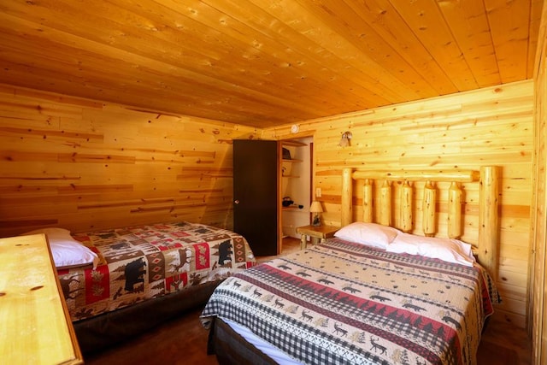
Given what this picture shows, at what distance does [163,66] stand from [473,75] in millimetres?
2473

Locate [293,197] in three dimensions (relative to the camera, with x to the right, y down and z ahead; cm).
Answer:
(42, 32, 537)

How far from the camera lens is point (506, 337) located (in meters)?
2.12

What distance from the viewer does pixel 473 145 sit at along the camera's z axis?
2.44 m

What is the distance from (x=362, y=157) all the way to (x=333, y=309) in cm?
219

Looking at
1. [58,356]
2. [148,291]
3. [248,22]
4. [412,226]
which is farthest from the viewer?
[412,226]

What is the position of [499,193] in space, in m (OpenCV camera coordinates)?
(2.03, 0.10, 2.30)

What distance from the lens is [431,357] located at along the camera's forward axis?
1058 mm

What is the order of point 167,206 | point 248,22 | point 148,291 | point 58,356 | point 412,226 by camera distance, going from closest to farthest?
point 58,356 < point 248,22 < point 148,291 < point 412,226 < point 167,206

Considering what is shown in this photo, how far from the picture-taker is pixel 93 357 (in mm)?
1926

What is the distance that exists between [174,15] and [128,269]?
1.88m

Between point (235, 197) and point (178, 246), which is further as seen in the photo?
point (235, 197)

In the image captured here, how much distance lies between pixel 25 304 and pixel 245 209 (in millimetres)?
3420

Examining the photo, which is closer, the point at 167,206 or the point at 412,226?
the point at 412,226

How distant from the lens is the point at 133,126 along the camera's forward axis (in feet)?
10.2

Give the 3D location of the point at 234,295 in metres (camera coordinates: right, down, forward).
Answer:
(-0.25, 0.73, 1.65)

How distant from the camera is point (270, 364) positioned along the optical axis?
1363 millimetres

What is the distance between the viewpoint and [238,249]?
2.86 meters

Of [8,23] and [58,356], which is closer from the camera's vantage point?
[58,356]

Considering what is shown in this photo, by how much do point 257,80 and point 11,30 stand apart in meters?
1.57

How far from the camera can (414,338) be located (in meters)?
1.17

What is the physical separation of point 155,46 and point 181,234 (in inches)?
77.1

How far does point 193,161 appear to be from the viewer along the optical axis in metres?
3.71
